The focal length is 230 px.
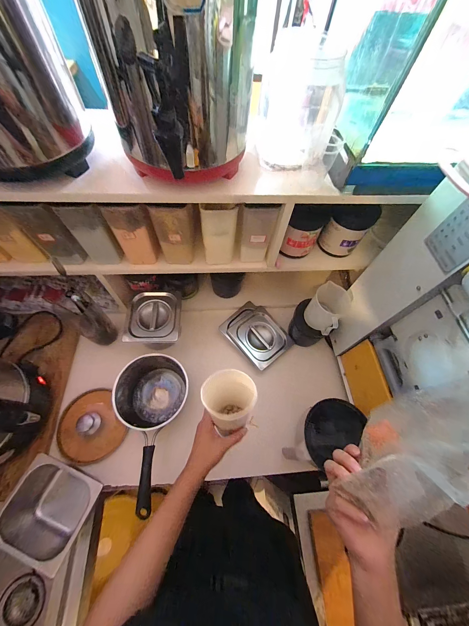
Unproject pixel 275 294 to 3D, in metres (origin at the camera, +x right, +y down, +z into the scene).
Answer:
(0.177, -0.077, 1.001)

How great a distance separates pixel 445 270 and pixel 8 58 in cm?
72.6

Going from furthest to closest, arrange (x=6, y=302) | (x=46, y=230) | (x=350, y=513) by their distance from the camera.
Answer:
(x=6, y=302) > (x=46, y=230) > (x=350, y=513)

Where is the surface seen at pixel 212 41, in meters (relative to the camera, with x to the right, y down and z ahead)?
(-0.029, -0.365, 0.313)

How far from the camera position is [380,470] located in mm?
279

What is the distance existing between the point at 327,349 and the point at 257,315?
260 millimetres

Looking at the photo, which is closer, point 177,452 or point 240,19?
point 240,19

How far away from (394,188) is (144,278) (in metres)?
0.668

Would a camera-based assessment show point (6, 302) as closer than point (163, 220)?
No

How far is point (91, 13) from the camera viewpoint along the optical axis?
27.7cm

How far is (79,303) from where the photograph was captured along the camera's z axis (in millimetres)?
586

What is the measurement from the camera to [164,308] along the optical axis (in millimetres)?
735

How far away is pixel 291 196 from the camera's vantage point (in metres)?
0.455

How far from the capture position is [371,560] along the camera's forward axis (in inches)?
11.18

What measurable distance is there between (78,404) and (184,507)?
1.554 feet

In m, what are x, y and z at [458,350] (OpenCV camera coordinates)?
(0.386, 0.064, 0.401)

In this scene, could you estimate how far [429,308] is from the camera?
17.60 inches

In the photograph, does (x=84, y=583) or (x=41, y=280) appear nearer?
(x=84, y=583)

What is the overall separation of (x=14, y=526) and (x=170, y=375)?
0.453m

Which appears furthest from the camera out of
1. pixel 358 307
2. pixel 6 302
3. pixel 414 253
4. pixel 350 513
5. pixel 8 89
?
pixel 6 302

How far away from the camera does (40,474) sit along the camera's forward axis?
22.82 inches

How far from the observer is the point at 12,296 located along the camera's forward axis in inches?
29.81

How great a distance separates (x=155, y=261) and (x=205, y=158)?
0.951 ft
